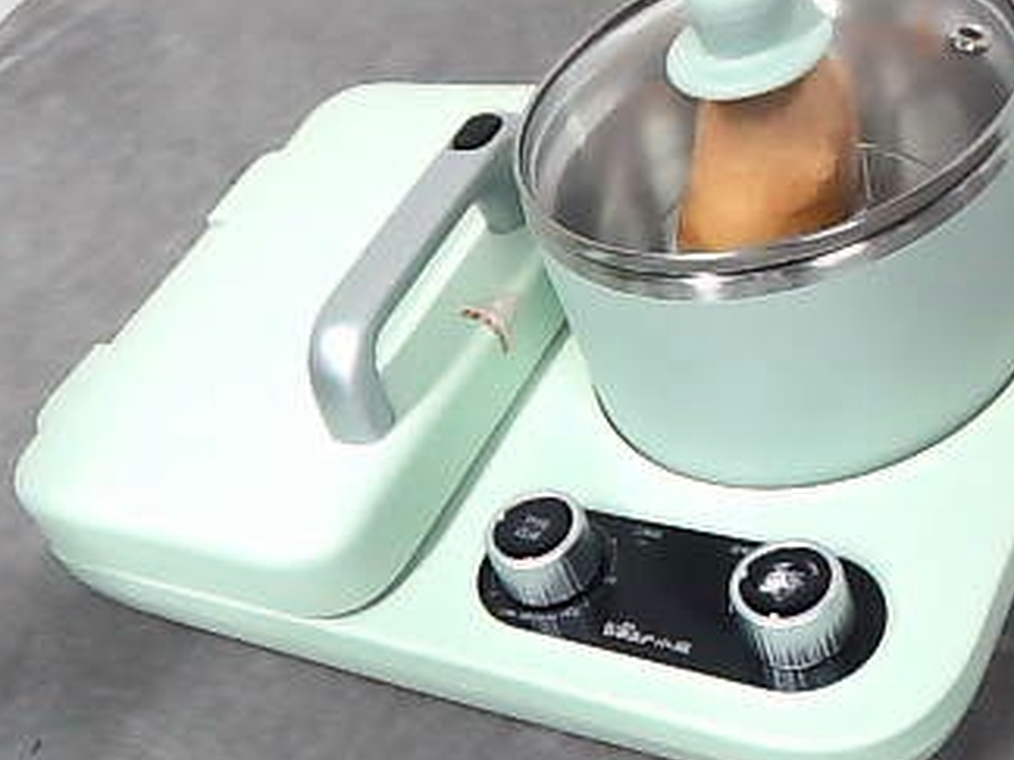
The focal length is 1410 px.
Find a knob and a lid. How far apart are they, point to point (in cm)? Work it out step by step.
Knob: pixel (549, 552), depth ≈ 43.6 cm
Lid: pixel (931, 35), depth ≈ 42.1 cm
Offset across the image ≈ 19.1 cm
Depth offset = 43.6 - 42.1 = 1.5 cm
Total distance = sqrt(offset across the image^2 + depth offset^2) = sqrt(19.1^2 + 1.5^2) = 19.2 cm
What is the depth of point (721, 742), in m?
0.403
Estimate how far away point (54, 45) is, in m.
0.973
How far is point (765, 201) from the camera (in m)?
0.428
